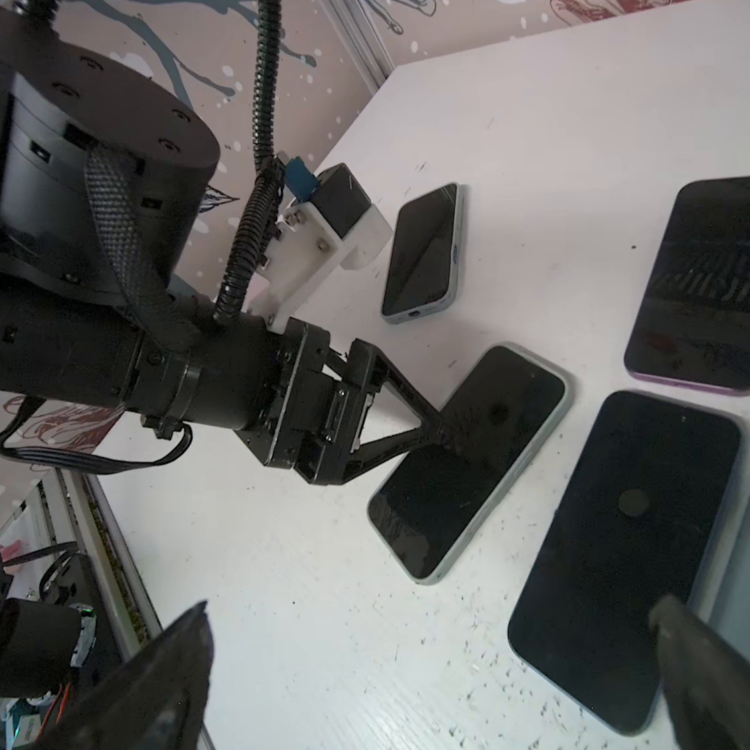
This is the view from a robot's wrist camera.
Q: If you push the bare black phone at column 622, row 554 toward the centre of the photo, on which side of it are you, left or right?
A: Right.
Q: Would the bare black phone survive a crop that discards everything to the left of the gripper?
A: Yes.
